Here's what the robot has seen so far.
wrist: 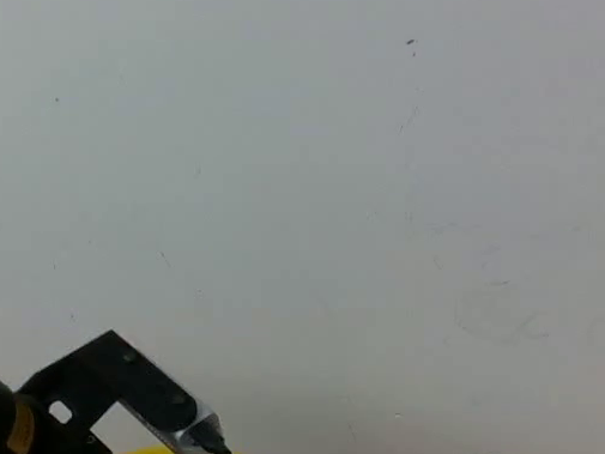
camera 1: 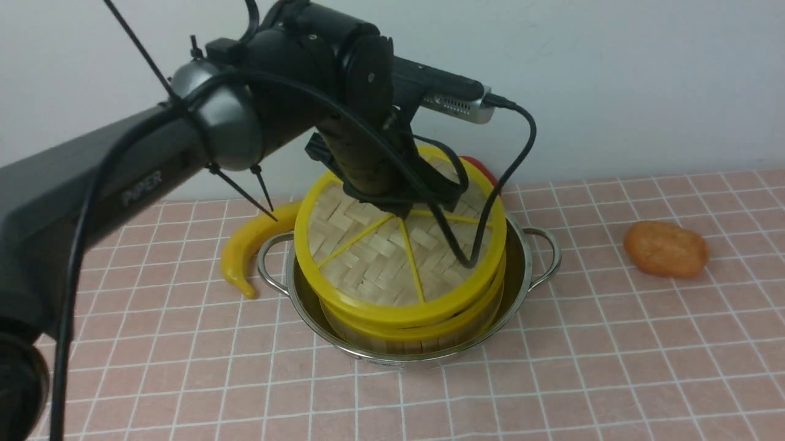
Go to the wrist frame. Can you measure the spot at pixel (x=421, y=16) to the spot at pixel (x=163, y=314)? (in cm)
32.6 centimeters
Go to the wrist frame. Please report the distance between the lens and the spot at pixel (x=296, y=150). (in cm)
72.3 centimeters
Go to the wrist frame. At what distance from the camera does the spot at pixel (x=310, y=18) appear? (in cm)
67.2 centimeters
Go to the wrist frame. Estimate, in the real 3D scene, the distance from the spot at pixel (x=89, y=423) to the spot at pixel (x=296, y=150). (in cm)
24.3 centimeters
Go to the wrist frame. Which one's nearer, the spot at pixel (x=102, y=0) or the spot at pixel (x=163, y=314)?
the spot at pixel (x=102, y=0)
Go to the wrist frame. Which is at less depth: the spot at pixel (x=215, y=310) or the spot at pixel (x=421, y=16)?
the spot at pixel (x=421, y=16)
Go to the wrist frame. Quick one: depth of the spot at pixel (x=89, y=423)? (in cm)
57.3 centimeters
